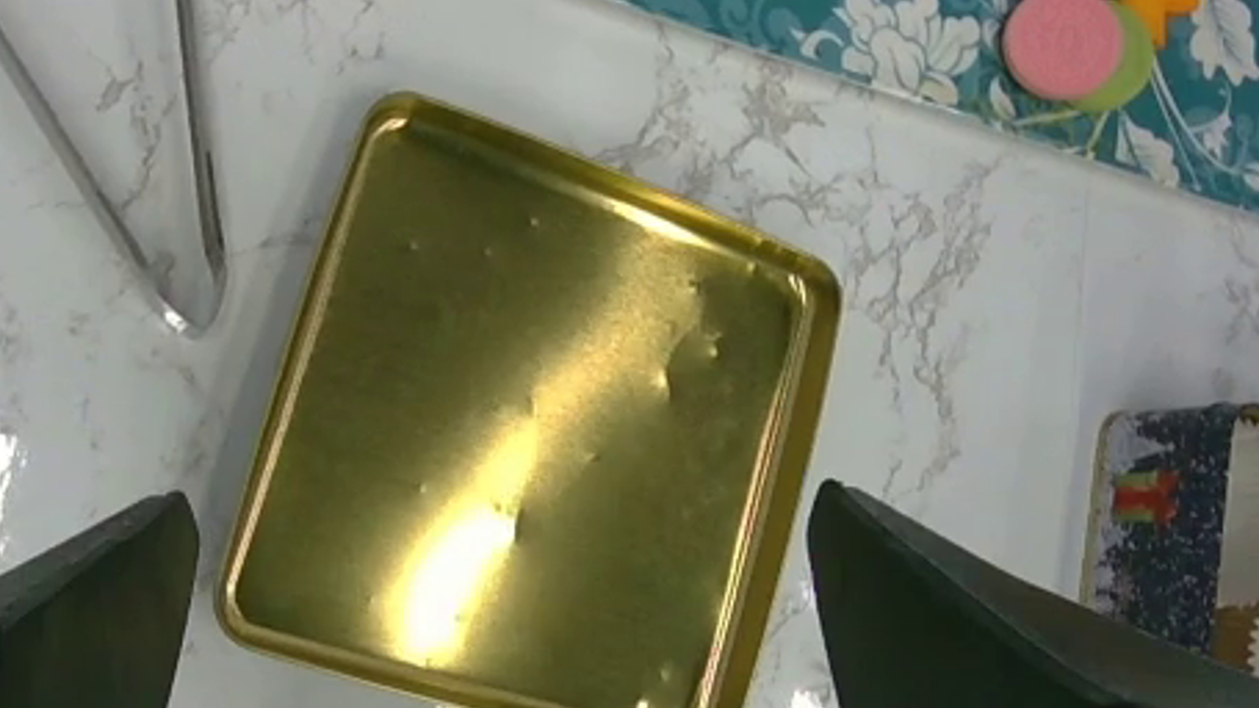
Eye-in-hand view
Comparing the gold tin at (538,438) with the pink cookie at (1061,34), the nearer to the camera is the gold tin.
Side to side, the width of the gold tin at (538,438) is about 17 cm.
